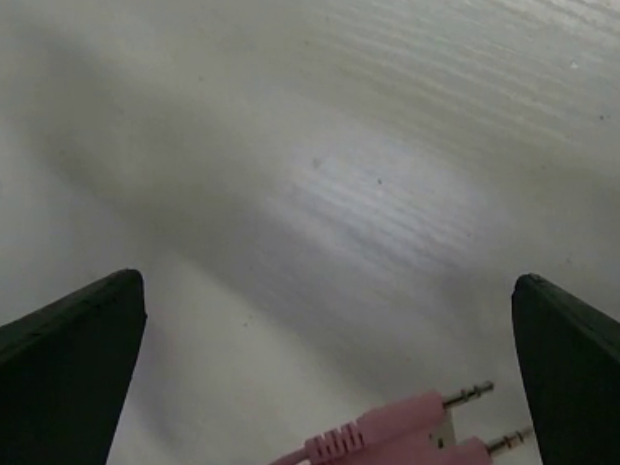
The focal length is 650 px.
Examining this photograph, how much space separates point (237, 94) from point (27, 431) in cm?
14.9

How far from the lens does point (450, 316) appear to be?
0.672 ft

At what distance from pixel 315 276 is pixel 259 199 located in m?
0.03

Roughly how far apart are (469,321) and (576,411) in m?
0.10

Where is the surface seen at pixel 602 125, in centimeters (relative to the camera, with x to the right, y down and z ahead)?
(7.7, -2.8, 16.4)

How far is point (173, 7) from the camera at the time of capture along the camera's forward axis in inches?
9.10

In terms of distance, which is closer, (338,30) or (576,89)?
(576,89)

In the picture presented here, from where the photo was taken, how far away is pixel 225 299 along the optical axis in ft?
0.85

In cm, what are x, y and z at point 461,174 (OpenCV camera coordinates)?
(4.5, -1.7, 18.9)

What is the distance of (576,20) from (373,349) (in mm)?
124

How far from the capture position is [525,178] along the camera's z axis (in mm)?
179

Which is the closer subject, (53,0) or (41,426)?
(41,426)

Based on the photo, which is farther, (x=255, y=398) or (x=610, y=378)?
(x=255, y=398)

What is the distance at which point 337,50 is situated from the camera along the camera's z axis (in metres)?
0.20

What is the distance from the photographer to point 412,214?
0.663 ft

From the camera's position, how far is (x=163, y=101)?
9.70 inches

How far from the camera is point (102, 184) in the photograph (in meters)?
0.28

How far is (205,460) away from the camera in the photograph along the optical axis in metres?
0.29

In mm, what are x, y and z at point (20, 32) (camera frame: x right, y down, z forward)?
(-125, -87, 281)

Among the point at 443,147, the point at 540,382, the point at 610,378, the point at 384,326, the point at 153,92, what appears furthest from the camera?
the point at 153,92

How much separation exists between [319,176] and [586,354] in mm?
129

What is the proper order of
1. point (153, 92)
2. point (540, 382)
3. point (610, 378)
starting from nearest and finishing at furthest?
point (610, 378)
point (540, 382)
point (153, 92)

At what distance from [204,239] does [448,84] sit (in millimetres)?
117
